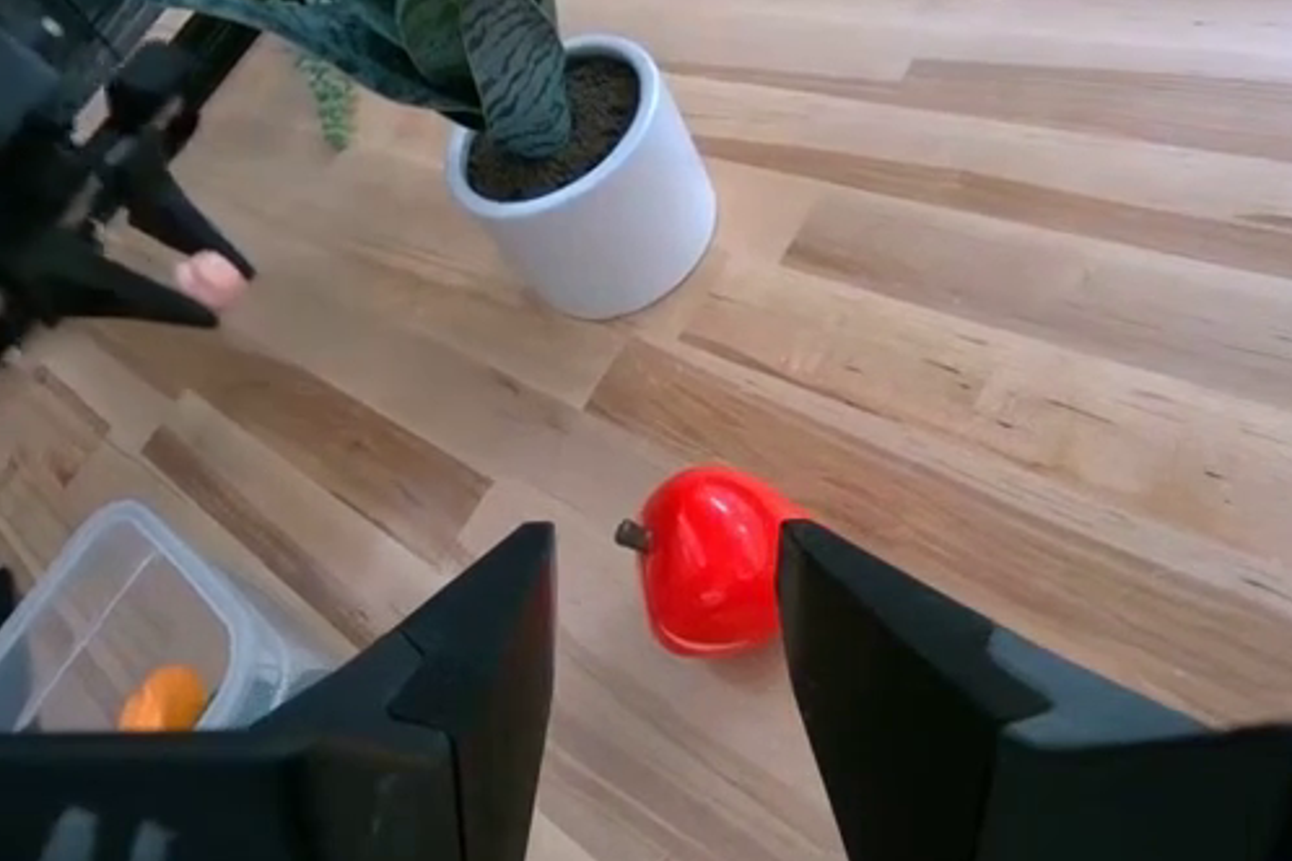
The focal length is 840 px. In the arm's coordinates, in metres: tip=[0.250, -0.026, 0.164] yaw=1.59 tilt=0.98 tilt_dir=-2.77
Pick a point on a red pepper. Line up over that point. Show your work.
Red pepper: at (712, 558)
Spot straight below the gripper: (909, 752)
Gap right in the image ≈ -0.038 m
Gap up in the image ≈ 0.050 m
Image right, in the arm's axes = (cos(yaw), sin(yaw)) = (cos(1.59), sin(1.59)) = (-0.019, 1.000)
Image up, in the arm's axes = (-sin(yaw), cos(yaw)) = (-1.000, -0.019)
Move = gap right × image right + gap up × image up = -0.038 × (-0.019, 1.000) + 0.050 × (-1.000, -0.019) = (-0.049, -0.039) m
New position = tip + move = (0.250, -0.026) + (-0.049, -0.039) = (0.201, -0.065) m
Distance to move = √((-0.049)² + (-0.039)²) = 0.063 m
Lined up to begin with (within 0.02 m)? 0.063 ≥ 0.02, so no
